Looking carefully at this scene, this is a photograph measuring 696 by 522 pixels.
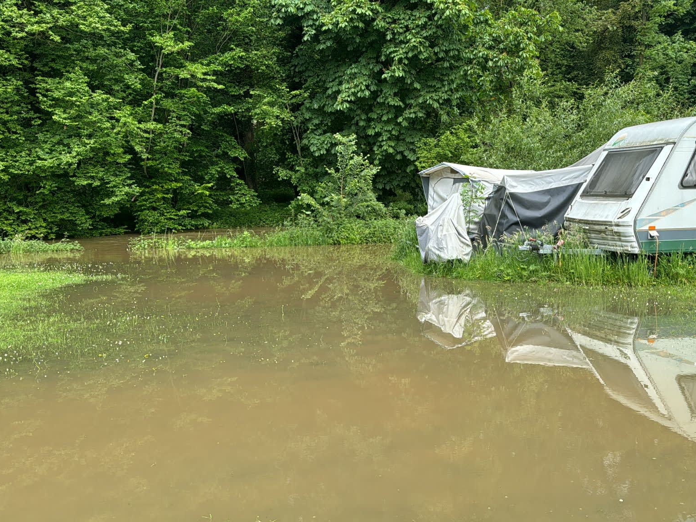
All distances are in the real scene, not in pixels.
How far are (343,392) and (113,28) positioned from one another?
66.7 feet

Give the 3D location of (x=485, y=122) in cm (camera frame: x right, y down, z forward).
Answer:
(493, -496, 2372)

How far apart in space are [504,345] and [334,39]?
18.7 m

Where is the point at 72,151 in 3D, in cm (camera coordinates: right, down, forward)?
(-909, -364, 2262)

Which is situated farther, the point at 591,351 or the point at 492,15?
the point at 492,15

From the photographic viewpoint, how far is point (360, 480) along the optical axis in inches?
178

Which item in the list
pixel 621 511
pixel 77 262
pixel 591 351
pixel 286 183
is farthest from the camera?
pixel 286 183

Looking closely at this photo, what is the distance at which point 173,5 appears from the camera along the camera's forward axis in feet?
82.0

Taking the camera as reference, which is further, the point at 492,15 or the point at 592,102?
the point at 492,15

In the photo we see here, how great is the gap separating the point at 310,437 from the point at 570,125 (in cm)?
1376

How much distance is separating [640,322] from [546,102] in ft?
40.7

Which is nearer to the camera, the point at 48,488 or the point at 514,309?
the point at 48,488

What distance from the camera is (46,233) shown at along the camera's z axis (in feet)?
77.8

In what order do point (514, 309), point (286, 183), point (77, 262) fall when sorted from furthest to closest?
1. point (286, 183)
2. point (77, 262)
3. point (514, 309)

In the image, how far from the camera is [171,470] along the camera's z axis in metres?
4.80

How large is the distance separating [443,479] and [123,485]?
216 centimetres

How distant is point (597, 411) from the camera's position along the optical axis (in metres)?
5.59

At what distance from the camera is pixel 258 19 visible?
25.7 metres

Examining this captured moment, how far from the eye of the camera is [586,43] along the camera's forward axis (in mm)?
31089

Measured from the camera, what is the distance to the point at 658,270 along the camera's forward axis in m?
11.0

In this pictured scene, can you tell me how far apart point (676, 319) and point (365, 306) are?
177 inches

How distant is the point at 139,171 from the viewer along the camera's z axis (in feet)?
84.1

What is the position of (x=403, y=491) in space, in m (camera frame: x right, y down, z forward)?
(0.36, 1.50, 4.33)
